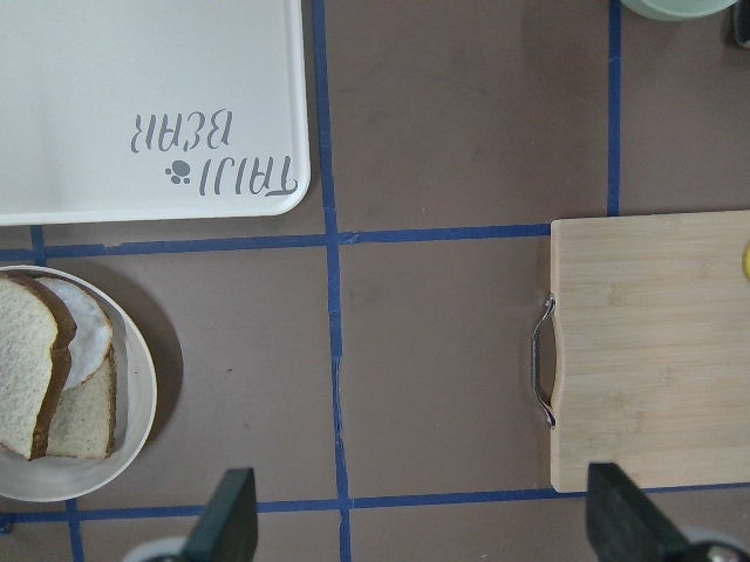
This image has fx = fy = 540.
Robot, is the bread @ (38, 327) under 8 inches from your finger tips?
nope
